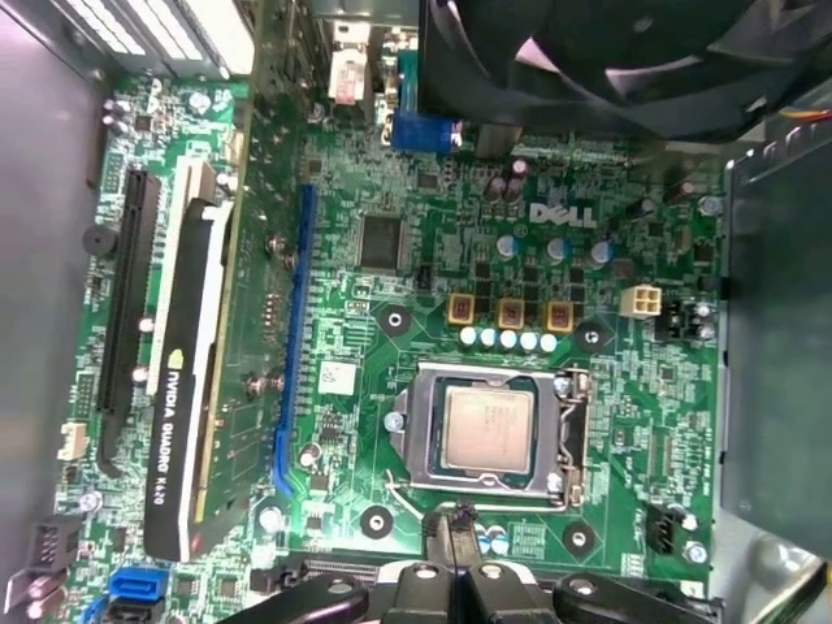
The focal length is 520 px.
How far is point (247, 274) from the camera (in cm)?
13.5
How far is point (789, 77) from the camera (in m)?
0.123
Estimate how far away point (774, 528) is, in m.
0.172
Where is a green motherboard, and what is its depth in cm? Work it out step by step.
Location: (380, 272)
Endpoints: (84, 309), (715, 326)
Size in pixels = sqrt((715 - 84)^2 + (326 - 309)^2) = 631 px
Physical size: about 23.7 cm
Distance from the camera = focal length * physical size / size in pixels = 520 * 23.7 / 631 = 19.5 cm
